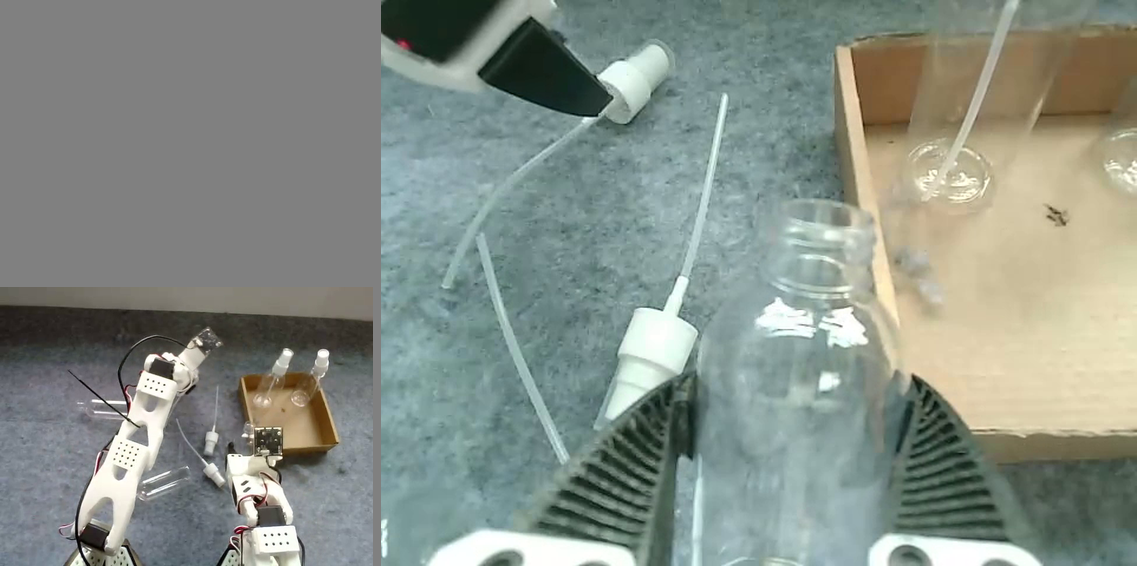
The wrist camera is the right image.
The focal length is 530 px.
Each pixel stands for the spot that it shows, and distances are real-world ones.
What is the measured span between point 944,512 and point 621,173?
0.20 meters

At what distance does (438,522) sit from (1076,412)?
0.670ft

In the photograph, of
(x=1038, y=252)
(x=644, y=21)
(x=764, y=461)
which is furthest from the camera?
(x=644, y=21)

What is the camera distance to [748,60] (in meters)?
0.27

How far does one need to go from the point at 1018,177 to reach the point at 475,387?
0.22m

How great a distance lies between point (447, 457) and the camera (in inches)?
6.87

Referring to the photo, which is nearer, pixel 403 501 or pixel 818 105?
pixel 403 501

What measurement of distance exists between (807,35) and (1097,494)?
0.24 meters

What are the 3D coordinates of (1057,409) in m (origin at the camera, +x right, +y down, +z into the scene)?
(0.092, 0.041, 0.173)

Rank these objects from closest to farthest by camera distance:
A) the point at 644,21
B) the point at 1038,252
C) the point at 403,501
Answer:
1. the point at 403,501
2. the point at 1038,252
3. the point at 644,21

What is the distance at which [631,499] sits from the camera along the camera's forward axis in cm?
8.7

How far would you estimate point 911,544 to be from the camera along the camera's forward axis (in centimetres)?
7.5

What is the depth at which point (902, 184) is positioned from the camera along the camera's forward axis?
22.0 cm

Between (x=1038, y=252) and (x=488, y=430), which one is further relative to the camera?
(x=1038, y=252)

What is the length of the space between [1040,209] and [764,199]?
0.366 ft

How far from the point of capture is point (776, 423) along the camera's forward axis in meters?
0.10

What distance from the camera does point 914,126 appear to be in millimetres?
222

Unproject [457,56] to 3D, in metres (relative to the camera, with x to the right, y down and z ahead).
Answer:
(-0.086, -0.062, 0.145)

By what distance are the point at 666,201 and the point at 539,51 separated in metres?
0.08

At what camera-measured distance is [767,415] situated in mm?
100

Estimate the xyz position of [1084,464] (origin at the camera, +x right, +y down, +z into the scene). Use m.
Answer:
(0.097, 0.057, 0.166)

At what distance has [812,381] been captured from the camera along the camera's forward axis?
98 mm

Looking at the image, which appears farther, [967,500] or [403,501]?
[403,501]
